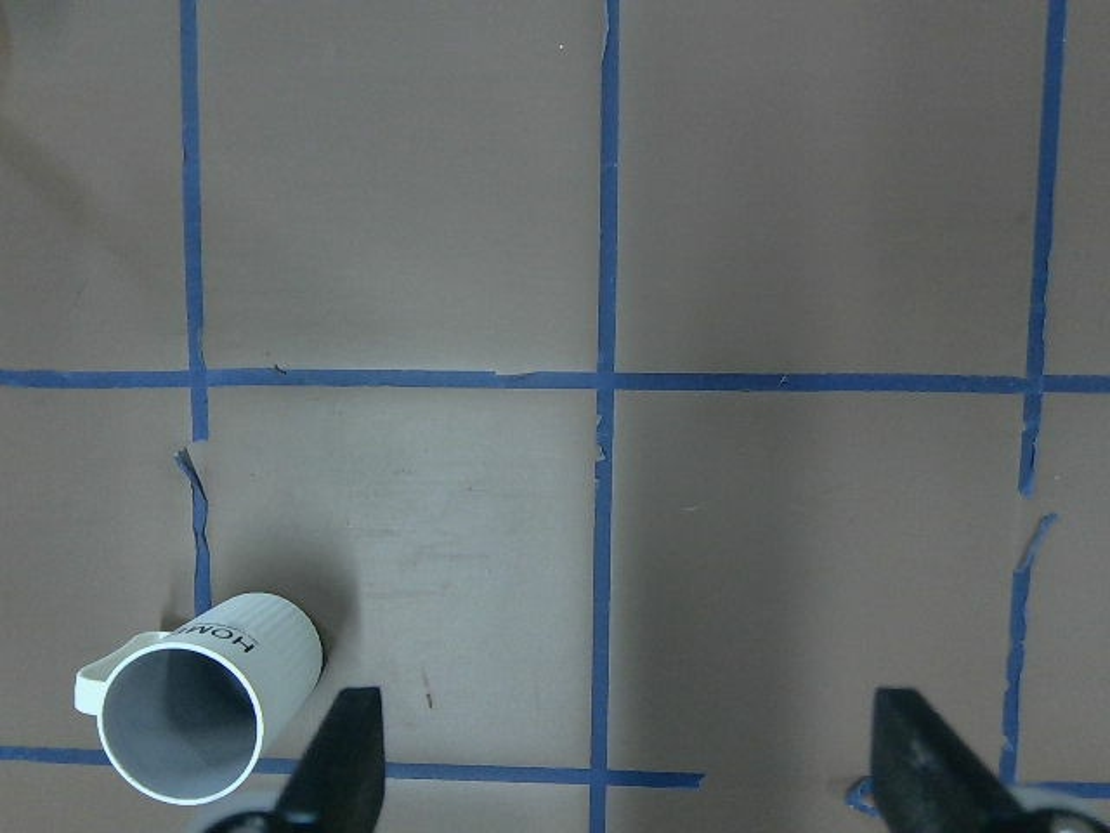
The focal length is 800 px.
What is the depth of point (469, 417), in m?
0.469
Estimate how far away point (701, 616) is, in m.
0.473
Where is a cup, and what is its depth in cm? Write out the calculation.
Location: (191, 703)
Opposite edges: (173, 631), (253, 764)
Size in the image = sqrt((253 - 173)^2 + (764 - 631)^2) = 155 px
True size ≈ 8.1 cm
Distance = focal length * true size / size in the image = 800 * 8.1 / 155 = 41.8 cm
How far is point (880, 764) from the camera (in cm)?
14.2
